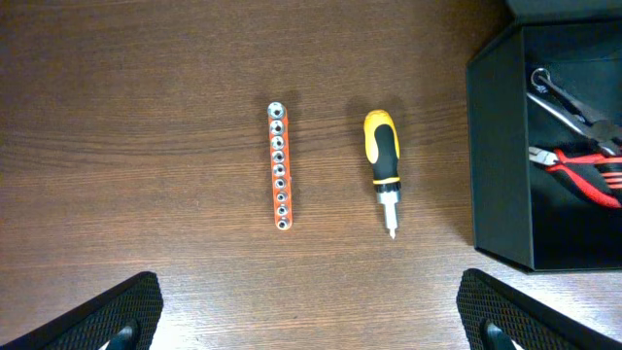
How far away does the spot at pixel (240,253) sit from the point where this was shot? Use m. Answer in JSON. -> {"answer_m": 0.31}
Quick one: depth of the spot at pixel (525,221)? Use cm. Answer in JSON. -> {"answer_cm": 23}
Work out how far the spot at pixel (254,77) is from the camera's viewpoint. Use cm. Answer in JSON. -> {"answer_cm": 32}
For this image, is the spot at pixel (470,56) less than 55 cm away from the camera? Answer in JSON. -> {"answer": true}
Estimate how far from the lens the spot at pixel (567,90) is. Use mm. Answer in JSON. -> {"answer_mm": 299}
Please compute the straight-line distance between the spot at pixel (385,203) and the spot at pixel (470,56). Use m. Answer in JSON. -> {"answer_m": 0.17}
